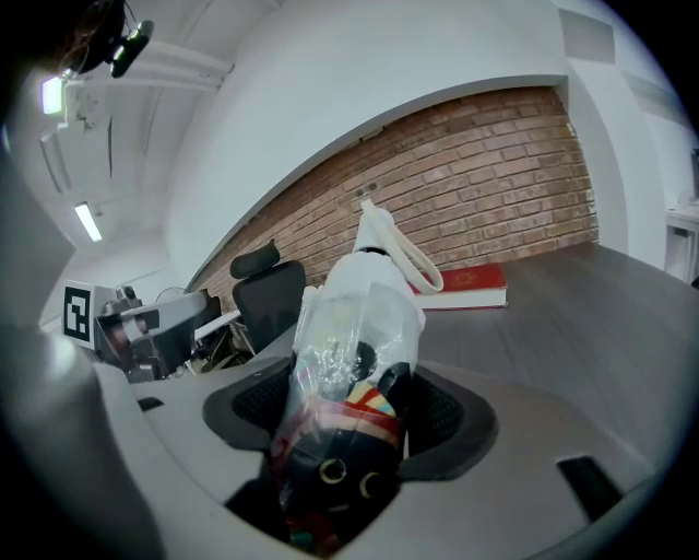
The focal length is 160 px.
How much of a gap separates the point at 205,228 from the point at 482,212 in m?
2.202

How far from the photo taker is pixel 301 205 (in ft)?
3.044

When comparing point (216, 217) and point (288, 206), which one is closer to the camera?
point (288, 206)

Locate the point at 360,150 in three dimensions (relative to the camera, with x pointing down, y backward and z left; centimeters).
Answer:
(-62.0, -68.2, -5.9)

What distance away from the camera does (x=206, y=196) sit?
1.175 m

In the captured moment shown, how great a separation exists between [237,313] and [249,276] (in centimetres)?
107.8

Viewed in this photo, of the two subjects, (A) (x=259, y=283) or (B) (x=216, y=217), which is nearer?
(A) (x=259, y=283)

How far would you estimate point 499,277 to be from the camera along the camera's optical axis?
1.031 ft

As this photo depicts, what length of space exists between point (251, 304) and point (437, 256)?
106.8 cm

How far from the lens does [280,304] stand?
0.907 m

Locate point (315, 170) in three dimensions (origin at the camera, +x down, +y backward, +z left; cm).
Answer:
(-60.4, -81.6, 18.8)

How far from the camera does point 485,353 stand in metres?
0.213

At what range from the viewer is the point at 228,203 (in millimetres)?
1047

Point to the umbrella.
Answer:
(347, 362)

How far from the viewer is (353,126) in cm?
53.5

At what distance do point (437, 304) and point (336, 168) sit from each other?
0.789 m

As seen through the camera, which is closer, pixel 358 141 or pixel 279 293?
pixel 358 141

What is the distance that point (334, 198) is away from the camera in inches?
32.58
